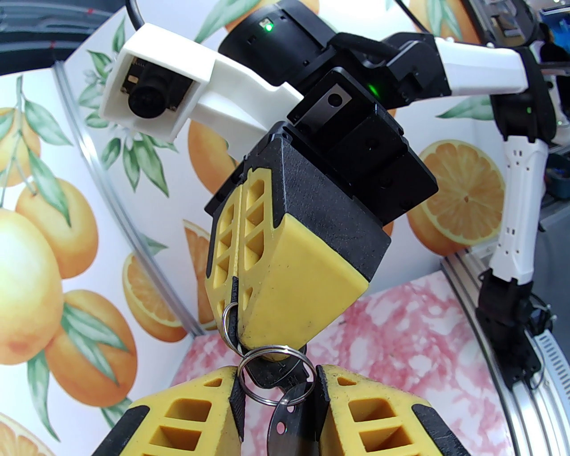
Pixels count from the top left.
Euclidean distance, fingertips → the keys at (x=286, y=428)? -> ~2.3 cm
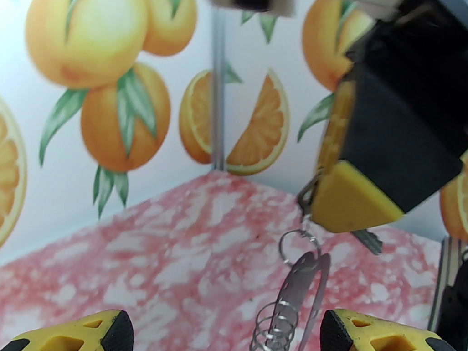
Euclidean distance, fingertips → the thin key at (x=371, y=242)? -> ~8.8 cm
